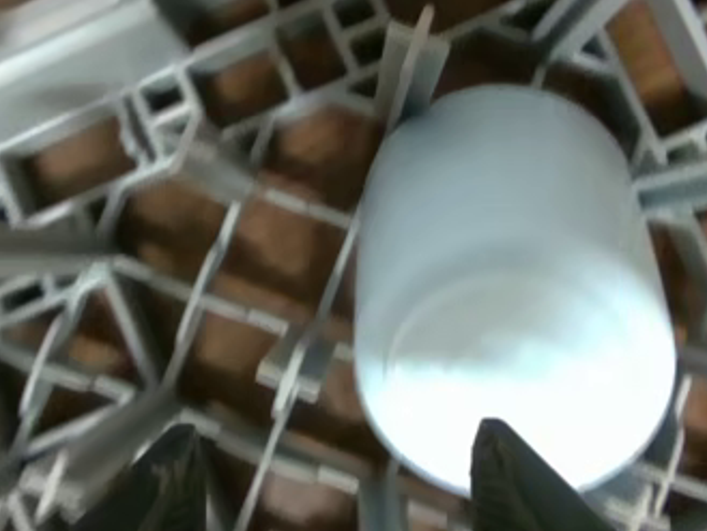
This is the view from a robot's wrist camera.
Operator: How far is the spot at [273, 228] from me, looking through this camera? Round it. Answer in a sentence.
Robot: The distance from the camera to the spot at [273, 228] is 23 cm.
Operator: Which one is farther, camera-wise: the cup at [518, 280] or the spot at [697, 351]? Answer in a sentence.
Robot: Of the cup at [518, 280] and the spot at [697, 351], the one with the larger depth is the spot at [697, 351].
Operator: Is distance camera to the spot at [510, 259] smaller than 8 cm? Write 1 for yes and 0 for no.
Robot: 0
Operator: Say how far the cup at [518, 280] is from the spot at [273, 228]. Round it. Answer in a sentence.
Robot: The estimated distance from the spot at [273, 228] to the cup at [518, 280] is 13 cm.
